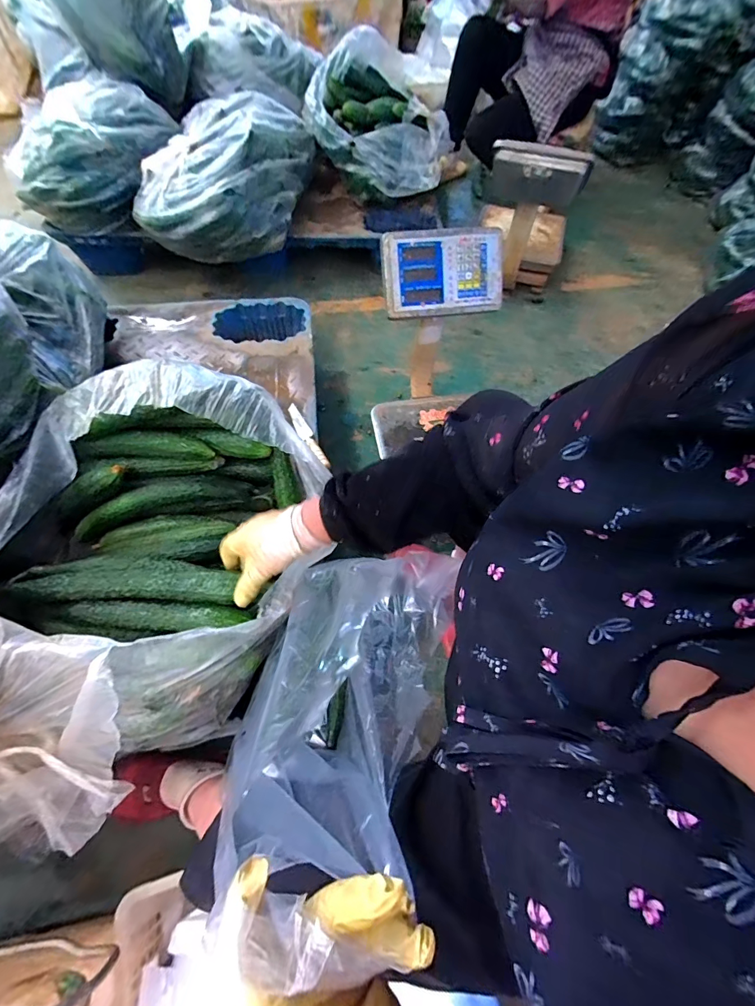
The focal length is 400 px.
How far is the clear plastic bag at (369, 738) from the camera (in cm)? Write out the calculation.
Opposite edges: (460, 556), (355, 803)
Real size: about 29.3 cm
Apparent size = sqrt((460 - 355)^2 + (803 - 556)^2) = 268 px
Distance from the camera = focal length * real size / apparent size = 400 * 29.3 / 268 = 43.7 cm
